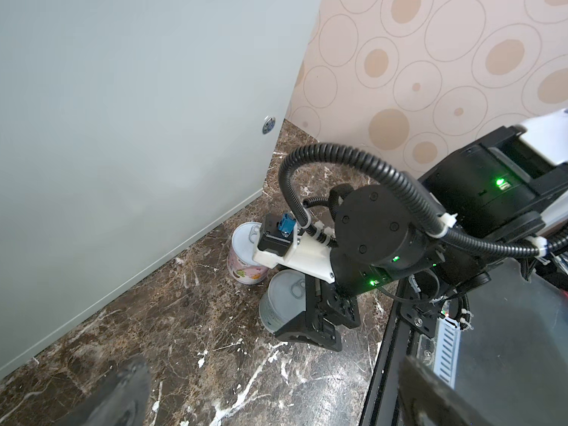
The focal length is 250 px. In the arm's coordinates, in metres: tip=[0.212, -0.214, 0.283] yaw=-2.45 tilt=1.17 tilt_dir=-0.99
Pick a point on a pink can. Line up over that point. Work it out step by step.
Pink can: at (246, 270)
Where the gripper would land: (213, 425)
Gap right in the picture ≈ 0.021 m
Gap up in the picture ≈ 0.177 m
Picture right, in the arm's axes = (cos(yaw), sin(yaw)) = (cos(-2.45), sin(-2.45)) = (-0.770, -0.638)
Picture up, in the arm's axes = (-sin(yaw), cos(yaw)) = (0.638, -0.770)
Move = gap right × picture right + gap up × picture up = 0.021 × (-0.770, -0.638) + 0.177 × (0.638, -0.770) = (0.097, -0.150) m
Goal = tip + move = (0.212, -0.214) + (0.097, -0.150) = (0.309, -0.364) m
Length of the move = √(0.097² + (-0.150)²) = 0.179 m
Lined up before the move (within 0.02 m)? 0.179 ≥ 0.02, so no
